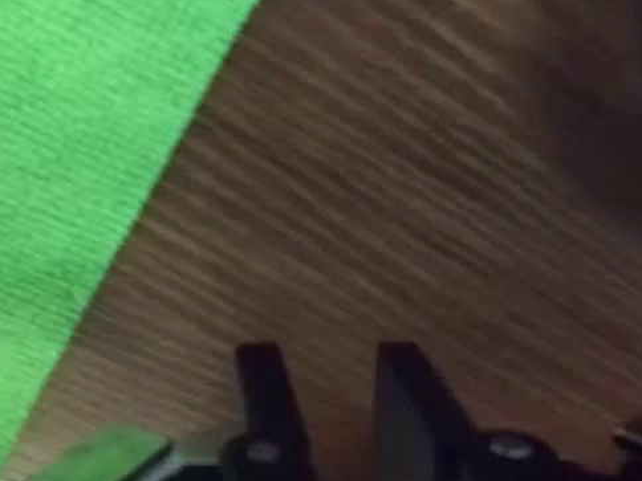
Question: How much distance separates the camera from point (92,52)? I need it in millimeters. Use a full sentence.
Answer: Point (92,52) has a depth from the camera of 171 millimeters.

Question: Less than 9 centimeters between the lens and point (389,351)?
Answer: no

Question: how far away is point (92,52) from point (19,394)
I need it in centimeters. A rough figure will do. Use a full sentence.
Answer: The 3D distance between point (19,394) and point (92,52) comes to 7 centimeters.

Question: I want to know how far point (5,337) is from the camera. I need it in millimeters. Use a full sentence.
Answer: Seen from the camera, point (5,337) lies at a depth of 188 millimeters.

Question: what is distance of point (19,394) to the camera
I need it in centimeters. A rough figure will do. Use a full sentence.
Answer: In camera coordinates, point (19,394) has a depth of 19 centimeters.

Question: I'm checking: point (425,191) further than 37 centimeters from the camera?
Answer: no

